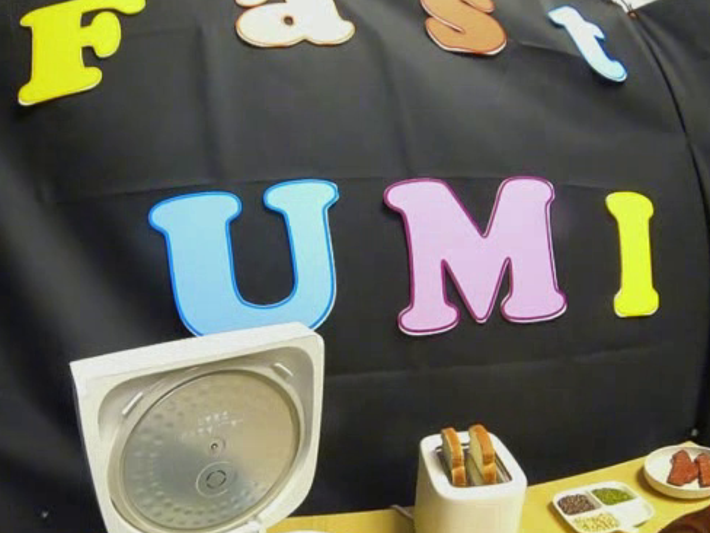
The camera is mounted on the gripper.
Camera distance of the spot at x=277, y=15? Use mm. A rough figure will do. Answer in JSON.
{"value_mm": 853}

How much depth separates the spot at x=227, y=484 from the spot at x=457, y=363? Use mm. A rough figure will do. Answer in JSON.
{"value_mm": 448}

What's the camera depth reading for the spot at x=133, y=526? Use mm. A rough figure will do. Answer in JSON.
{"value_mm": 306}

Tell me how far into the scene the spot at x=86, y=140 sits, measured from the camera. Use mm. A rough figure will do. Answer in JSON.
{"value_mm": 740}

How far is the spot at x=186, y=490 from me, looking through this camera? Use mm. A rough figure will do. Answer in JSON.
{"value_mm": 349}

